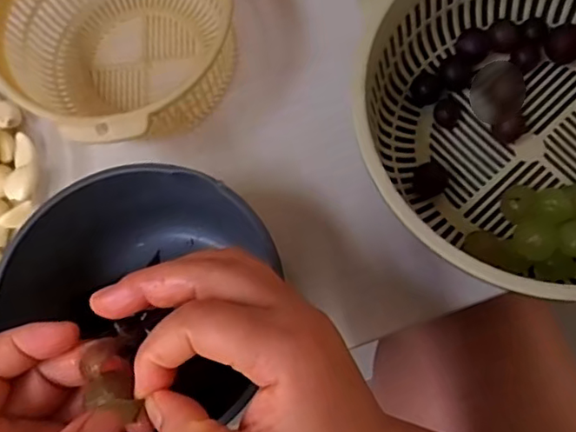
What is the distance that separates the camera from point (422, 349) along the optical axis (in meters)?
0.447

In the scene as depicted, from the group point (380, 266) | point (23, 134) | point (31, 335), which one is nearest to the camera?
point (31, 335)

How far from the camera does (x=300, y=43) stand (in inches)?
16.48

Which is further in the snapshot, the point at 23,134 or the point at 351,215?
the point at 23,134

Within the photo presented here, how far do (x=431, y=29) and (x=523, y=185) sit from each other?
0.121 metres

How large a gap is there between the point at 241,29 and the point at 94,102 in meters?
0.117

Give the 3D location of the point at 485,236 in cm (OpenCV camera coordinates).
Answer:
(12.3, 1.3, 34.4)

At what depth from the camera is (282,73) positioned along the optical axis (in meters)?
0.416

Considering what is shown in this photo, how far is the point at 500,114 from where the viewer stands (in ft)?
1.194

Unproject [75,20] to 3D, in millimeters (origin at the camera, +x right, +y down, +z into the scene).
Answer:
(-151, -140, 452)

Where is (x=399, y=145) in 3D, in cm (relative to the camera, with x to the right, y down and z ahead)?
(7.6, -4.6, 38.0)

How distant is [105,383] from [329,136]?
0.714 feet

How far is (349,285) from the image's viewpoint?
0.366 metres

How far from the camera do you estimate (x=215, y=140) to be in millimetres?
410

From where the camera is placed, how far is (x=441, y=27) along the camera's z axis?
0.388 meters

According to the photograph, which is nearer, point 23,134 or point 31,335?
point 31,335

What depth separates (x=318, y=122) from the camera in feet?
1.287

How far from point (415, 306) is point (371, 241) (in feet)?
0.164

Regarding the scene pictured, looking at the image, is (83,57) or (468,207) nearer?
(468,207)

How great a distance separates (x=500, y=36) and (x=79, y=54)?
0.977 feet

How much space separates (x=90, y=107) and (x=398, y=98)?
216mm

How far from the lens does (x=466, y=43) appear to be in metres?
0.377

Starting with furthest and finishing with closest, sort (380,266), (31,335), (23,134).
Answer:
(23,134)
(380,266)
(31,335)
